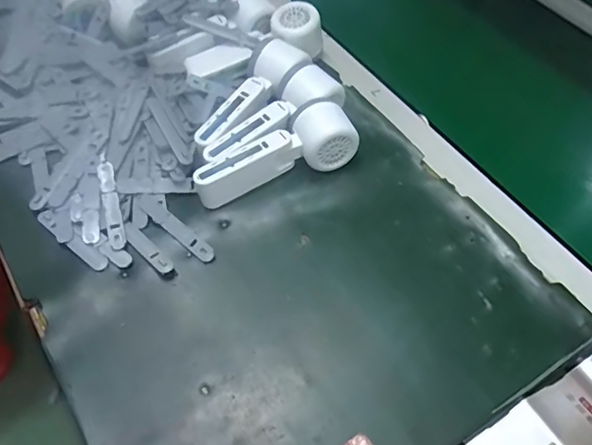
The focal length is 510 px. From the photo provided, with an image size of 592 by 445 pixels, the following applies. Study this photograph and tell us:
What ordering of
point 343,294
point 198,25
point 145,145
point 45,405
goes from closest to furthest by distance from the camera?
point 343,294 → point 145,145 → point 198,25 → point 45,405

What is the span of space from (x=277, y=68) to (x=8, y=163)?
0.304 metres

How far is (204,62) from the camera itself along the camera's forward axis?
580mm

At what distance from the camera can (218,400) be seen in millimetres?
405

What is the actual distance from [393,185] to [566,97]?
4.108ft

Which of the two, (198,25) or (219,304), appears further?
(198,25)

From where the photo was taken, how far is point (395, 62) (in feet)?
4.808

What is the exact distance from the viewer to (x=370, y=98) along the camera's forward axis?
0.624 metres

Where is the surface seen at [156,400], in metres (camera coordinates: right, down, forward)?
(-0.111, 0.141, 0.403)

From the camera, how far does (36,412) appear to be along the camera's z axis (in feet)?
3.691

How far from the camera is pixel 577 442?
1.037 feet

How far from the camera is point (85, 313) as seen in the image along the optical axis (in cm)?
43.0

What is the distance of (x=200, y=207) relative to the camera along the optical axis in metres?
0.500

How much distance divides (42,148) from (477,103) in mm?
1339

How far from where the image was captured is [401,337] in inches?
17.47

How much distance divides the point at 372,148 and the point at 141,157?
237 millimetres

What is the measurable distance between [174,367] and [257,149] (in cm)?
21.2

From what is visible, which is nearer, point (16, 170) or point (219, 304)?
point (219, 304)

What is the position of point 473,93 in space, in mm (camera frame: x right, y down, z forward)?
(536, -388, 1522)

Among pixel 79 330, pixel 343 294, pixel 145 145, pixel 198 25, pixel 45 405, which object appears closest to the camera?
pixel 79 330

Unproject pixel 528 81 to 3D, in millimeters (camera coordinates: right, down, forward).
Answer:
(688, -417, 1492)

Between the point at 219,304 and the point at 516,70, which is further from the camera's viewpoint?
the point at 516,70

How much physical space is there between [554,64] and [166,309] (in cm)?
142.7
